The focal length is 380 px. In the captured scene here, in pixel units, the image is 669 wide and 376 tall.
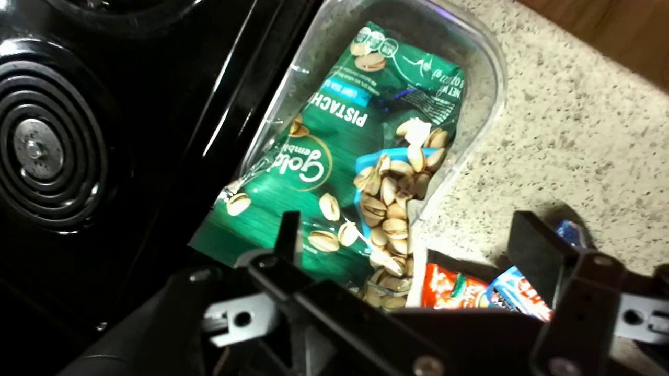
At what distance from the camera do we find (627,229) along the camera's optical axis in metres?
0.302

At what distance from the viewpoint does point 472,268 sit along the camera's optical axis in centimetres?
34.0

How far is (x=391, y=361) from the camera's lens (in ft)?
0.232

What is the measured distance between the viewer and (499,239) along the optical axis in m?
0.328

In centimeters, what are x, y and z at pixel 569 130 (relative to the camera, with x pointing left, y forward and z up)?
(-17.9, 29.5, 4.5)

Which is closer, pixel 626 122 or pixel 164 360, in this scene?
pixel 164 360

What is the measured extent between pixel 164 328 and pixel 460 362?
0.066m

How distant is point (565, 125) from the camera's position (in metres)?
0.294

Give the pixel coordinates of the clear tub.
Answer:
(492, 89)

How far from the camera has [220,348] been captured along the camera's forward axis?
0.358 feet

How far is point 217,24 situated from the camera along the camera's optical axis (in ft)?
0.942

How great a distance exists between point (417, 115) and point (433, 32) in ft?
0.274

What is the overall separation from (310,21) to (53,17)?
210 mm

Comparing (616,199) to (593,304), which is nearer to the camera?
(593,304)

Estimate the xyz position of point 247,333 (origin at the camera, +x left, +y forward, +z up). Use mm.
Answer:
(27, 116, -44)

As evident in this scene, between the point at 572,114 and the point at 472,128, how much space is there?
72mm

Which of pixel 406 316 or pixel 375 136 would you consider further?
pixel 375 136

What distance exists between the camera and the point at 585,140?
294mm
